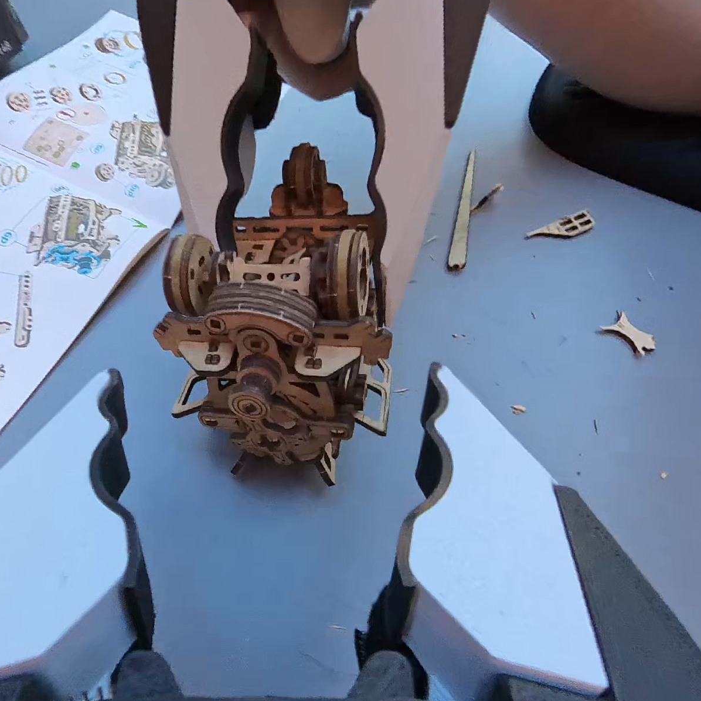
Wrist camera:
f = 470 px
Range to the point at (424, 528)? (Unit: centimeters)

7.9 cm

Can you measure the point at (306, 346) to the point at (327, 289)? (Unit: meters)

0.018 m

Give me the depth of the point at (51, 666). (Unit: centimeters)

5.1 cm

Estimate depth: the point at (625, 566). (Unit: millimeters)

77 mm

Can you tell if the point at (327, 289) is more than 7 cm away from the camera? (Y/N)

Y

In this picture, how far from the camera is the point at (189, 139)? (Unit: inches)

6.3 in

